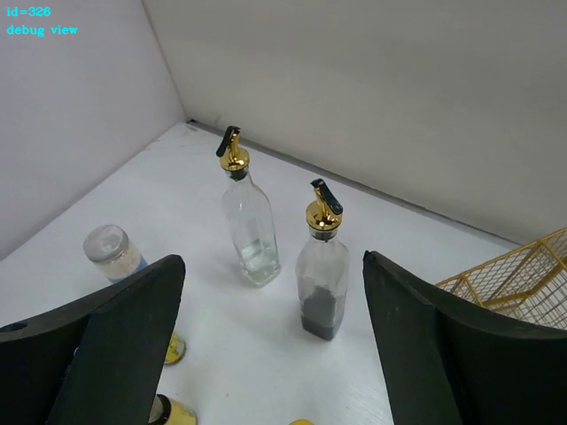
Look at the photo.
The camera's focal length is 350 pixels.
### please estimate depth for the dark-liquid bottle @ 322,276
The dark-liquid bottle @ 322,276 sits about 15.3 inches away.

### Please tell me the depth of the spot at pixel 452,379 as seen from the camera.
Looks like 2.8 inches.

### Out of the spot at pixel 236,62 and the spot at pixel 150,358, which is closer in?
The spot at pixel 150,358 is nearer.

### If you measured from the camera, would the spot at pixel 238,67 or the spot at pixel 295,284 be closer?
The spot at pixel 295,284 is nearer.

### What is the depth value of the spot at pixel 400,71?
20.9 inches or so.

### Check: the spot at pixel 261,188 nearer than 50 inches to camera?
Yep

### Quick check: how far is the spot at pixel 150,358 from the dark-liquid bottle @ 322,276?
About 11.3 inches, straight-line.

